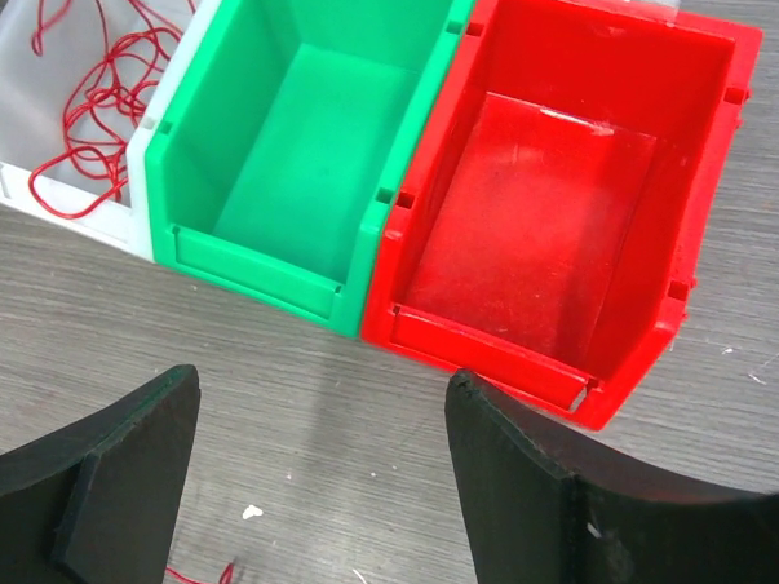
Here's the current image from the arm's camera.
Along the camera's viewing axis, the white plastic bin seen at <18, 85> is 31.6 centimeters out.
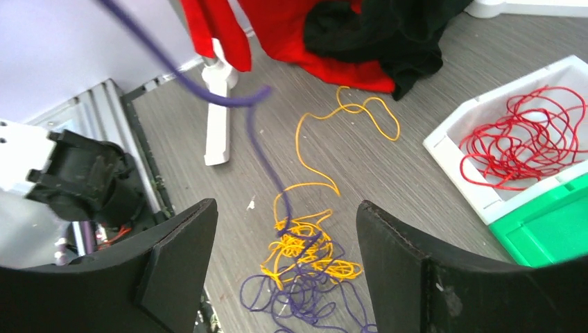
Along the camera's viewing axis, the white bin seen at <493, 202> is 31.2 centimeters out.
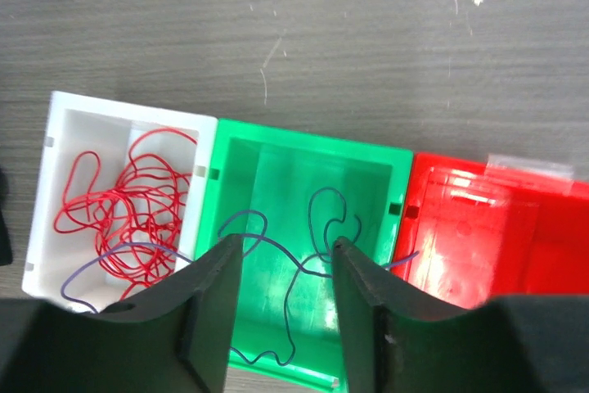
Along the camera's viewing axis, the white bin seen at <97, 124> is 26.4 centimeters out.
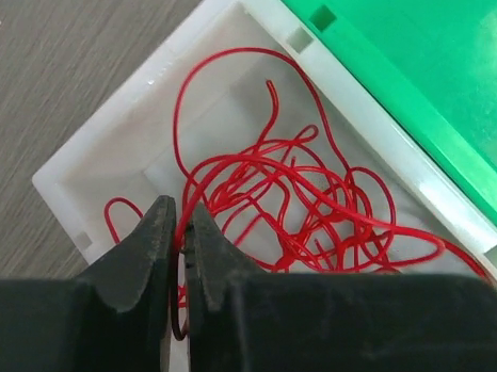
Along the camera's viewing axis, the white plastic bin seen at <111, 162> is 20.6 centimeters out.
